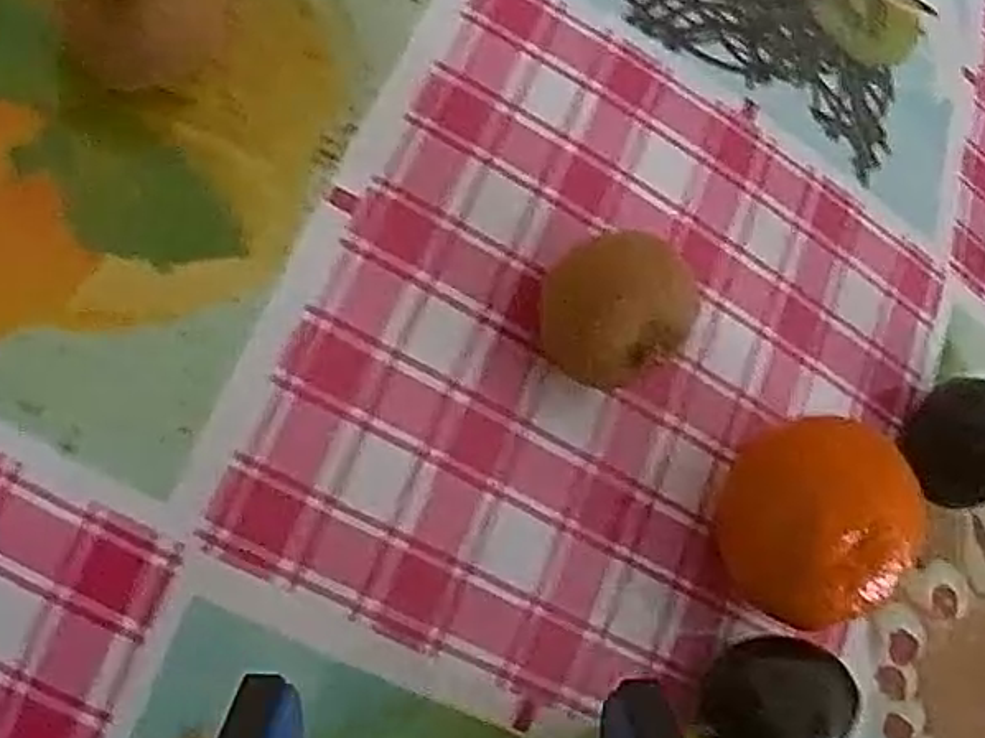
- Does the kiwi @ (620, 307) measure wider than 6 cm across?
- No.
